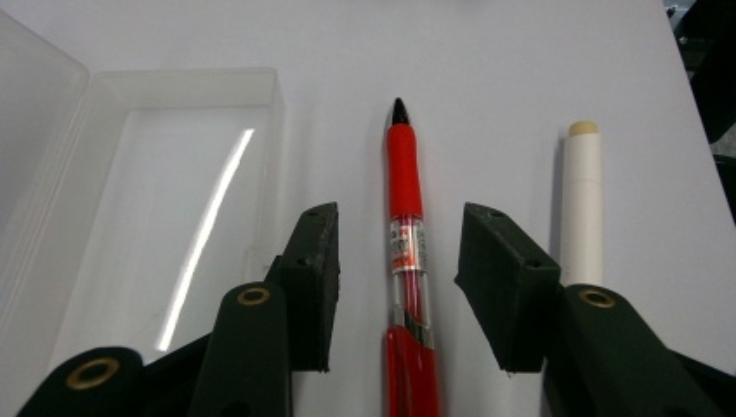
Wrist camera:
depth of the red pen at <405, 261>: 12 cm
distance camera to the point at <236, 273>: 13 cm
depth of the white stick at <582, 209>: 13 cm
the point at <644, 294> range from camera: 12 cm
